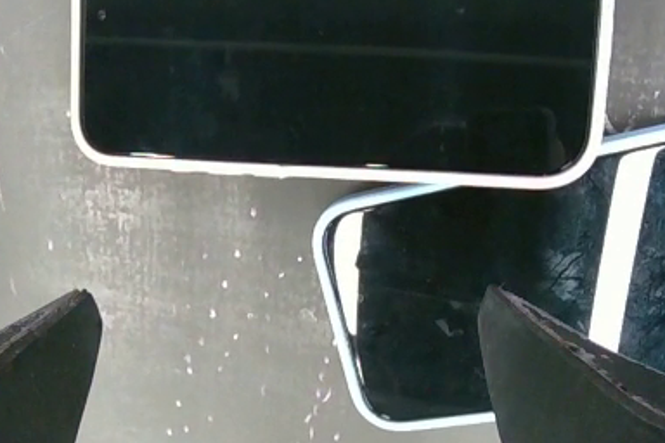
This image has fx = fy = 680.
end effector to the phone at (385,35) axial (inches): 2.8
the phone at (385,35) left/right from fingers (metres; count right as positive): 0.025
